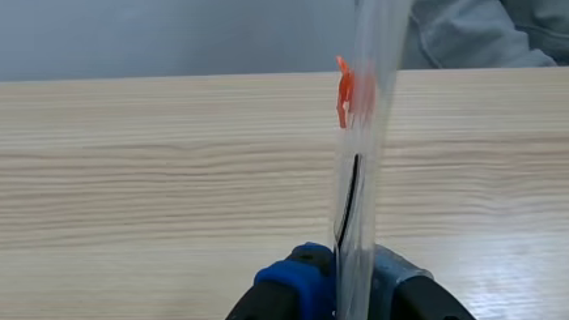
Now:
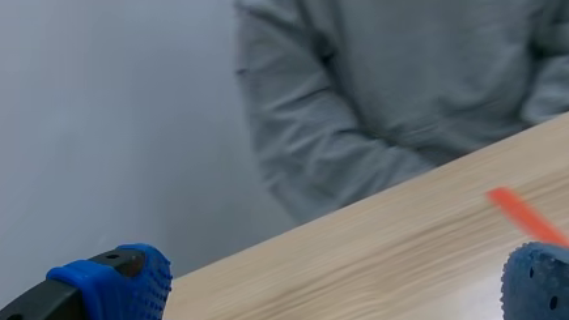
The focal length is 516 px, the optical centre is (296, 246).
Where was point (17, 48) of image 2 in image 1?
out of view
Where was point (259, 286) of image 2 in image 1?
[330, 125]
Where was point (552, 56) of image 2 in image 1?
out of view
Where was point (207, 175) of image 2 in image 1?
out of view
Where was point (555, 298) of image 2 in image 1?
on the gripper
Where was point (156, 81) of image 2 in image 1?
out of view
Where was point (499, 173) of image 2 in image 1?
out of view
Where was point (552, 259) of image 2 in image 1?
on the gripper
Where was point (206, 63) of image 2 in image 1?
out of view
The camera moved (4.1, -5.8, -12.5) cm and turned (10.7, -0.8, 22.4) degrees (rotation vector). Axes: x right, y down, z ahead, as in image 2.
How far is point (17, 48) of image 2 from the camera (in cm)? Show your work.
Match in image 1: out of view, so can't triangulate
Depth ≈ 70.7 cm
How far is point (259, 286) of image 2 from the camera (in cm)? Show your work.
Match in image 1: (330, 125)
Lens distortion: small
Without the rotation = (330, 125) rotated by (-10.7, 0.8, -22.4) degrees = (307, 216)
Parallax in y = 216 − 286 = -70 px
Pixels from centre = 216 − 246 = -30 px
Depth = (focal length × move down − pixels from centre × move ahead) / parallax = (516 × (-5.8) − (-30) × (-12.5)) / (-70) = (-2992.8 − 375) / (-70) = -3367.8 / (-70) = 48.1 cm
